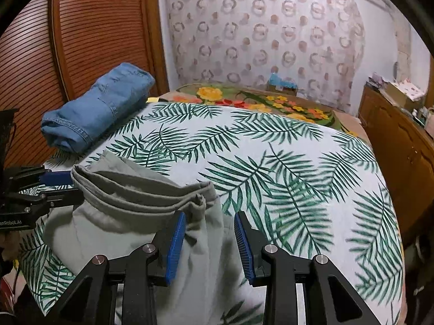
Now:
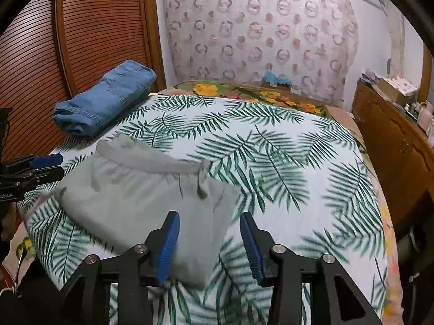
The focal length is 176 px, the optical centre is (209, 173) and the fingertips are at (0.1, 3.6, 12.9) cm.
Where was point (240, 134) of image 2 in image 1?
[252, 157]
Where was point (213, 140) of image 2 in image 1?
[219, 164]
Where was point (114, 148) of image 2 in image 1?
[100, 171]
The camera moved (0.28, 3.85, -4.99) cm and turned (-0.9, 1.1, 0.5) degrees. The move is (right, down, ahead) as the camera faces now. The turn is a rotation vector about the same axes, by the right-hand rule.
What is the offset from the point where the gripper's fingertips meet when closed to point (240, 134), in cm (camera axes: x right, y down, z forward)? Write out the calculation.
Same point in image 1: (252, 157)
Lens distortion: small
Corrected for the turn = (252, 157) rotated by (0.9, -1.1, -0.5) degrees = (248, 154)
Shift in y = 154 - 134 = 20 px
Pixels from centre = 154 - 173 = -19 px
Depth = (focal length * move down - pixels from centre * move ahead) / shift = (176 * 3.85 - (-19) * (-4.99)) / 20 = (677.6 - 94.81) / 20 = 582.79 / 20 = 29.1 cm
Right of the camera ~ 5.4 cm
Down from the camera ~ -6.5 cm
From the fingertips = (right, down, depth) - fingertips = (5.4, -6.5, 29.1) - (0.1, 3.6, 12.9) = (5.3, -10.1, 16.2) cm
Would closing now pinch that exact spot? no
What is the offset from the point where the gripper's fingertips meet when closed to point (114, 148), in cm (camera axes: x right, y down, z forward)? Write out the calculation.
Same point in image 1: (100, 171)
Lens distortion: too large to triangulate
Depth ~ 23.5 cm
Right of the camera ~ -14.2 cm
Down from the camera ~ -3.7 cm
From the fingertips = (right, down, depth) - fingertips = (-14.2, -3.7, 23.5) - (0.1, 3.6, 12.9) = (-14.3, -7.3, 10.6) cm
Would closing now pinch that exact spot? no
